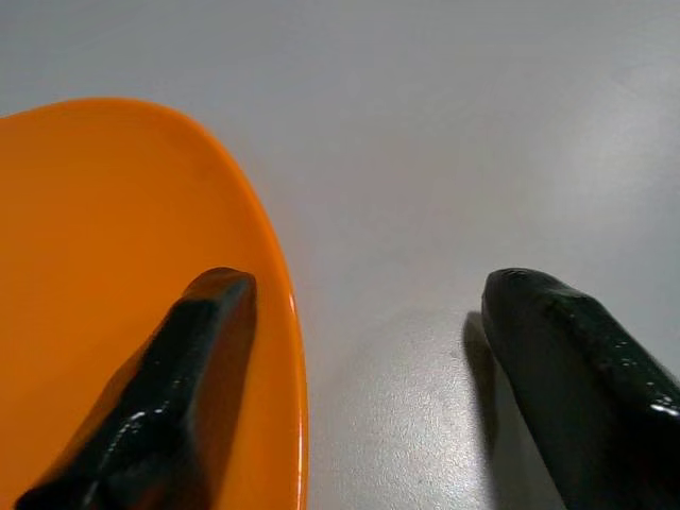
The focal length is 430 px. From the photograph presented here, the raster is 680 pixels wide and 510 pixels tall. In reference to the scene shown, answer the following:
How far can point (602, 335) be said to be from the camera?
6.5 centimetres

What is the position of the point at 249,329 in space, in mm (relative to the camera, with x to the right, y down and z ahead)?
(-20, 18, 96)

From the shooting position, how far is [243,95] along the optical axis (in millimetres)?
157

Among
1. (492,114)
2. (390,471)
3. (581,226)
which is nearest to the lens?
(390,471)

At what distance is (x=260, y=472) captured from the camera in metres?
0.087

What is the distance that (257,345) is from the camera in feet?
0.327

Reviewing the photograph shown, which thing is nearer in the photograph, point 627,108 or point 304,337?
point 304,337

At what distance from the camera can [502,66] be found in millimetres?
150

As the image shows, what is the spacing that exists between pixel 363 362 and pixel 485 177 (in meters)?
0.066

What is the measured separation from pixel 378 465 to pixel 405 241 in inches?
2.28

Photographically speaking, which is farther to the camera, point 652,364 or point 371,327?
point 371,327

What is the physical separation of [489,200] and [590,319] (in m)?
0.060

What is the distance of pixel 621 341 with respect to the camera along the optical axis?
6.4 cm

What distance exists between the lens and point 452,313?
0.338ft

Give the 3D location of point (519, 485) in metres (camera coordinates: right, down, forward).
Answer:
(0.037, 0.048, 0.089)

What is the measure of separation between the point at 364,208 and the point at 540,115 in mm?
65

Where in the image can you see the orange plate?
[97, 244]

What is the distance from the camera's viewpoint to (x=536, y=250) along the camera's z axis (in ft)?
0.371
